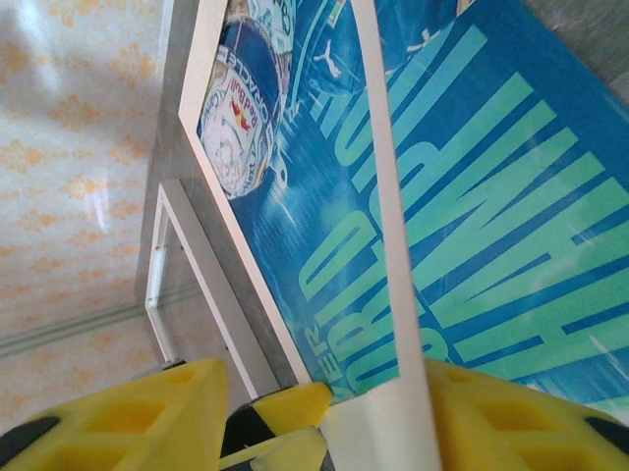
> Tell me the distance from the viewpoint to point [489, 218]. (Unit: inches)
6.7 inches
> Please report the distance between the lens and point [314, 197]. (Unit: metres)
0.268 metres
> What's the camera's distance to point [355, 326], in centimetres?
26.2 centimetres
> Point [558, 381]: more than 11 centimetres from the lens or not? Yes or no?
yes
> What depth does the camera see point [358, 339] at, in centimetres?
26.2 centimetres
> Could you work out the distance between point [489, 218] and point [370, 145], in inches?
3.1 inches
